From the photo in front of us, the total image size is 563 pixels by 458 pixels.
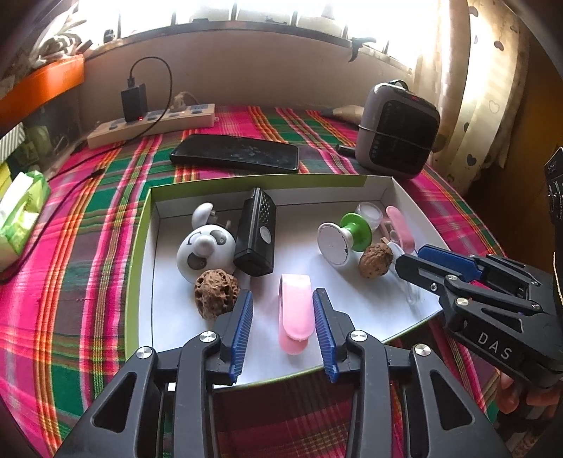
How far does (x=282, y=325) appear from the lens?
0.113 m

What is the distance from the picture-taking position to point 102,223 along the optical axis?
0.161 meters

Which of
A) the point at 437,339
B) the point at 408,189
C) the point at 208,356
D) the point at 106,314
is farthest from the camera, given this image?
the point at 408,189

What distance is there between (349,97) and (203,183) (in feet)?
1.717

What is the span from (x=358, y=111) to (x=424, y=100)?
0.774 feet

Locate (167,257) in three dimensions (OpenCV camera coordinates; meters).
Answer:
(-0.086, 0.014, 0.149)

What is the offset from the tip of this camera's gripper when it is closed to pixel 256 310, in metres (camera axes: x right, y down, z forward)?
(-0.016, 0.011, 0.005)

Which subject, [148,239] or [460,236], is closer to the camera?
[148,239]

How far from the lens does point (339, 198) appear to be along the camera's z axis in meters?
0.213

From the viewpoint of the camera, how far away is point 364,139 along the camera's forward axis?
0.256 m

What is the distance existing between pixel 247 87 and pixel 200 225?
42.8 cm

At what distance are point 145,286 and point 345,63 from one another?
0.611 metres

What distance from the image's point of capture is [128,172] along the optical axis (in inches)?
8.50

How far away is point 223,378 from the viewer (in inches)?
2.58

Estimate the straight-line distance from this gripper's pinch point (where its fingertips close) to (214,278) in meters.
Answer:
0.042

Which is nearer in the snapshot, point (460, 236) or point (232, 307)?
point (232, 307)

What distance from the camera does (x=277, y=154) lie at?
25.6 cm

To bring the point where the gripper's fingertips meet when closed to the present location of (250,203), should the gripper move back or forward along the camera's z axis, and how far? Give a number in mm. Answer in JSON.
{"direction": "forward", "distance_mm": 30}

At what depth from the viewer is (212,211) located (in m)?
0.159

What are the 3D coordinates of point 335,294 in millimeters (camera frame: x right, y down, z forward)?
(39, 40, 150)

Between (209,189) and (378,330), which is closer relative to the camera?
(378,330)

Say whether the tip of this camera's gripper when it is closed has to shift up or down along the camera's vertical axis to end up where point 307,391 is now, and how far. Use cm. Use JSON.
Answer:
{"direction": "down", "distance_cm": 5.5}

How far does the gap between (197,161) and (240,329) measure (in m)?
0.210

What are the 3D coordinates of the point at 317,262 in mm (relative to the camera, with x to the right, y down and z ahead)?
(28, 18, 167)

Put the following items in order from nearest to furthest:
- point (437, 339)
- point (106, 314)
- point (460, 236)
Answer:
point (106, 314) < point (437, 339) < point (460, 236)

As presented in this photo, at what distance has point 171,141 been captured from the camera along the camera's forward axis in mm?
277

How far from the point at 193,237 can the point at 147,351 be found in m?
0.085
